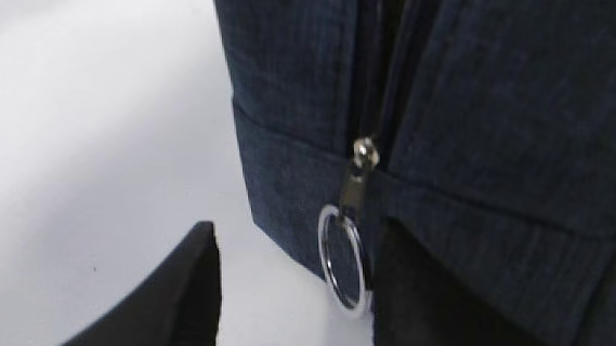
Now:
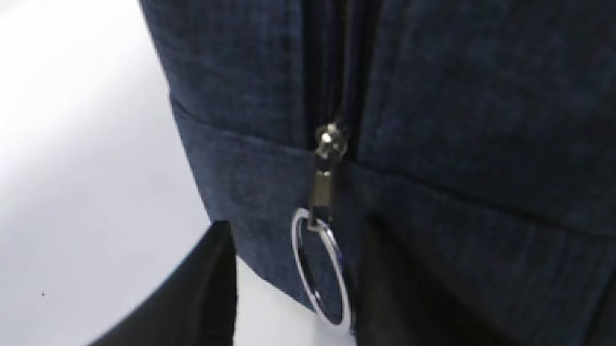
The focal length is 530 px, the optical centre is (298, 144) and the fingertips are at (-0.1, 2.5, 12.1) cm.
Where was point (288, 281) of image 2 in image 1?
[316, 265]
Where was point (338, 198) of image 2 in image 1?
[366, 201]
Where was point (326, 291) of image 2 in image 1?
[345, 280]
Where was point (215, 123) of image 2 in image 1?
[269, 127]
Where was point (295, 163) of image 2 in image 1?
[332, 167]
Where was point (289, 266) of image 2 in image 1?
[317, 254]
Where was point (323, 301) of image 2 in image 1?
[340, 288]
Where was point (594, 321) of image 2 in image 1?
[587, 309]
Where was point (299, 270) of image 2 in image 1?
[322, 260]
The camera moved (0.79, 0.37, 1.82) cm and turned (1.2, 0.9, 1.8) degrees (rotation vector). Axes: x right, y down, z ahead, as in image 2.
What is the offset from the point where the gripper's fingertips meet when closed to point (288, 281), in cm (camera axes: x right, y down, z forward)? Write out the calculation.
Same point in image 1: (316, 265)
Lens distortion: small
With the camera's turn undone = (316, 265) rotated by (-1.2, -0.9, -1.8) degrees = (312, 276)
Parallax in x = 312 - 288 = 24 px
Pixels from centre = 312 - 298 = 14 px
Depth = (focal length × move right - pixels from centre × move ahead) / parallax = (530 × 0.79 - 14 × 1.82) / 24 = (418.7 - 25.48) / 24 = 393.22 / 24 = 16.4 cm
Right of the camera = (x - centre x) × depth / focal length = (288 - 298) × 16.4 / 530 = -0.3 cm
Down from the camera = (y - centre y) × depth / focal length = (281 - 144) × 16.4 / 530 = 4.2 cm
Offset = (right, down, depth) - fingertips = (-0.3, 4.2, 16.4) - (-0.1, 2.5, 12.1) = (-0.2, 1.7, 4.3) cm
Between the fingers? no
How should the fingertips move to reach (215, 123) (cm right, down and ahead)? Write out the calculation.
Same point in image 1: (269, 127)
Lens distortion: small
With the camera's turn undone = (269, 127) rotated by (-1.2, -0.9, -1.8) degrees = (260, 139)
Parallax in x = 260 - 215 = 45 px
Pixels from centre = 260 - 298 = -38 px
Depth = (focal length × move right - pixels from centre × move ahead) / parallax = (530 × 0.79 - (-38) × 1.82) / 45 = (418.7 - (-69.16)) / 45 = 487.86 / 45 = 10.8 cm
Right of the camera = (x - centre x) × depth / focal length = (215 - 298) × 10.8 / 530 = -1.7 cm
Down from the camera = (y - centre y) × depth / focal length = (123 - 144) × 10.8 / 530 = -0.4 cm
Offset = (right, down, depth) - fingertips = (-1.7, -0.4, 10.8) - (-0.1, 2.5, 12.1) = (-1.6, -2.9, -1.3) cm
Between the fingers? no
